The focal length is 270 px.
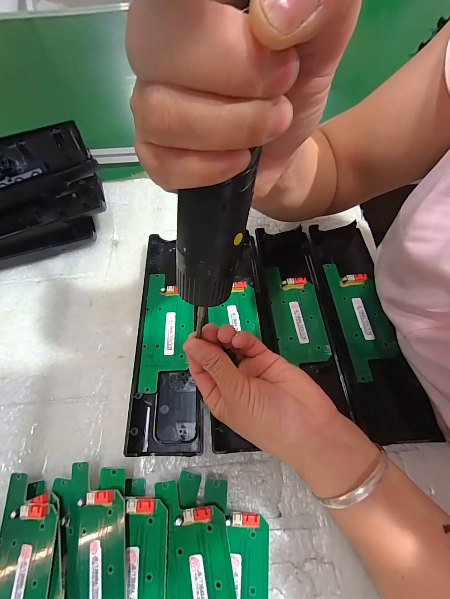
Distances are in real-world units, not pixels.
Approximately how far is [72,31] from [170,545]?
4.108ft

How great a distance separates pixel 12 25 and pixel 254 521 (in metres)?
1.277

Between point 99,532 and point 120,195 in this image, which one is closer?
point 99,532

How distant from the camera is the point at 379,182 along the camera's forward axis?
27.6cm

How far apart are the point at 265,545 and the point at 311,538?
0.040 meters

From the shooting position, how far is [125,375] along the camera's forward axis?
10.65 inches

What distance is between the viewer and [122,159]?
0.449m

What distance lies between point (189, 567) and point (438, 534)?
16.8cm

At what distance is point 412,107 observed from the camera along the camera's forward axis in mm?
208

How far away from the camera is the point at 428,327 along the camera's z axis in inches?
7.99

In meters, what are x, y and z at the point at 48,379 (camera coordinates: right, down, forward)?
(-0.189, 0.086, 0.267)

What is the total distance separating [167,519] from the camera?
0.197m

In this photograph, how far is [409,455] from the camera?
24.6 centimetres

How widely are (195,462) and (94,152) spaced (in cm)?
49.7

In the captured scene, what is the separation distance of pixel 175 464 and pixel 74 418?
0.364 feet

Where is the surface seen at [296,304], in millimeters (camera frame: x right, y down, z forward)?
(77, 7, 305)

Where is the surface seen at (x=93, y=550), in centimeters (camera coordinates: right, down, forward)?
(-9.9, 18.8, 18.5)

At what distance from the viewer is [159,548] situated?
0.189 m

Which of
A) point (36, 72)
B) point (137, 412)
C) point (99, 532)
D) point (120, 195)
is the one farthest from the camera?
point (36, 72)

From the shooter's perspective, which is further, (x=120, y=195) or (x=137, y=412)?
(x=120, y=195)

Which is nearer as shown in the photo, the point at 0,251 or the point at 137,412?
the point at 137,412

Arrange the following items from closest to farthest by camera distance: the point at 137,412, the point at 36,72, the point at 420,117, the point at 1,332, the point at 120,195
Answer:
the point at 420,117, the point at 137,412, the point at 1,332, the point at 120,195, the point at 36,72

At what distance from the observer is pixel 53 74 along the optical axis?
95.1 cm
